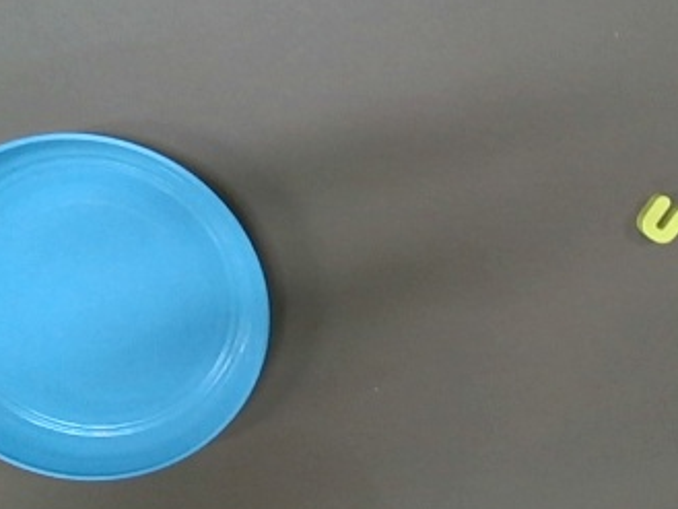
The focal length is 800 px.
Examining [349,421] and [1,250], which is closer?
[1,250]

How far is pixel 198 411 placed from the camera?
1.505 feet

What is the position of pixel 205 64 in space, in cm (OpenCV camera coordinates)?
(-7.0, -9.9, 41.4)

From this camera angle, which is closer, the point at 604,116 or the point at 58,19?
the point at 58,19

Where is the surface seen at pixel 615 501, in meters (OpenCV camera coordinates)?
(0.176, 0.158, 0.514)

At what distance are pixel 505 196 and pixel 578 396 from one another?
5.35 inches

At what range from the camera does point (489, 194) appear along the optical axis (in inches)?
17.58

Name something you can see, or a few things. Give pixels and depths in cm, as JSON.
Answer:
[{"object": "blue plate", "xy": [81, 306], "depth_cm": 44.3}]

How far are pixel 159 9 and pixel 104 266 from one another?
0.463 ft

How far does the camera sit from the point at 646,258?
0.466 metres

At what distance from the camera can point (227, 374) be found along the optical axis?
17.87 inches

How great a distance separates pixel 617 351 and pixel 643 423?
5.4 centimetres

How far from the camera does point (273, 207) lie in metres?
0.438

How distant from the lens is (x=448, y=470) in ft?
1.629

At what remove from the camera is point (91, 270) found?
43.7cm

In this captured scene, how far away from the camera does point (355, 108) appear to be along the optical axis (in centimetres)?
42.7

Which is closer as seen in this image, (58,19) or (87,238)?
(58,19)

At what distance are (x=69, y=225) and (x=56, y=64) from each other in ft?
0.278
